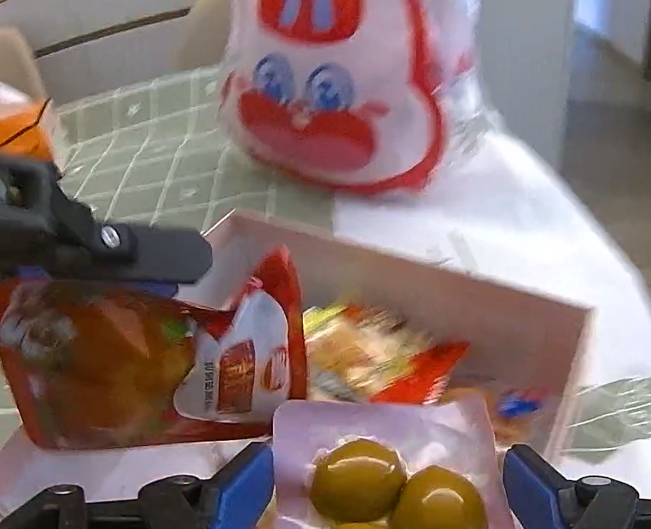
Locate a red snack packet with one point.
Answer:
(142, 366)

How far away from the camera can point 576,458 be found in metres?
0.222

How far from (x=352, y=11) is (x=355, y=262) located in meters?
0.179

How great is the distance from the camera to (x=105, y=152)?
559 millimetres

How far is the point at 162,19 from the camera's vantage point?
1256 millimetres

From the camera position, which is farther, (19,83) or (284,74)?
(19,83)

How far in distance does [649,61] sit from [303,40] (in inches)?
118.16

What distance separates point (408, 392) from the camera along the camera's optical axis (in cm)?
23.5

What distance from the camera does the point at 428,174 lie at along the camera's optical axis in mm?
370

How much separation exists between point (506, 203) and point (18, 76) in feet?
4.273

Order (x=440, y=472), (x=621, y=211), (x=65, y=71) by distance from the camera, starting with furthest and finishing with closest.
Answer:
(x=621, y=211) > (x=65, y=71) > (x=440, y=472)

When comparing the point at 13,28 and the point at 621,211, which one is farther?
the point at 621,211

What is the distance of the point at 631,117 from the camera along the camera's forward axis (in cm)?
220.4

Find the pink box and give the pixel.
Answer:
[568, 359]

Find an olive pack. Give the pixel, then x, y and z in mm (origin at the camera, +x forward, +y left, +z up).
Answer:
(395, 518), at (119, -16, -61)

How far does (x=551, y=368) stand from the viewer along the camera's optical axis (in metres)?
0.232

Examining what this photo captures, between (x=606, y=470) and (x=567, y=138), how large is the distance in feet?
7.029

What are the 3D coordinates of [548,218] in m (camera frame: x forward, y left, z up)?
(0.343, -0.150, 0.034)

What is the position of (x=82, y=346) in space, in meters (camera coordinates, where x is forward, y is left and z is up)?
(0.164, 0.081, -0.025)

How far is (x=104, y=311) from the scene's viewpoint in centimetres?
16.5
